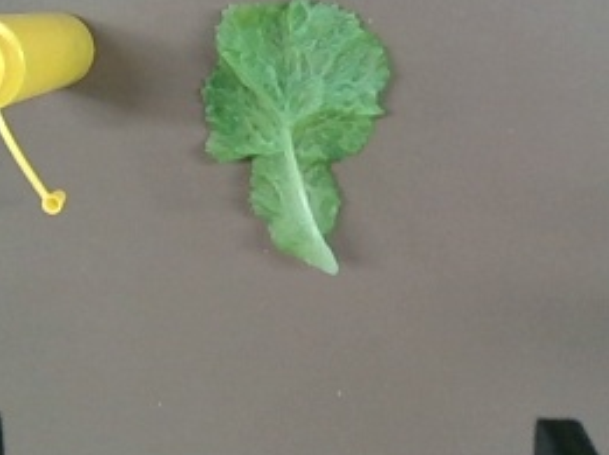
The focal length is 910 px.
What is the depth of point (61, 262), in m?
0.60
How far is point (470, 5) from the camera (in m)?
0.57
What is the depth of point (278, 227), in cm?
57.5
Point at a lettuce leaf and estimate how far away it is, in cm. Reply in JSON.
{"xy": [295, 108], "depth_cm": 56.1}
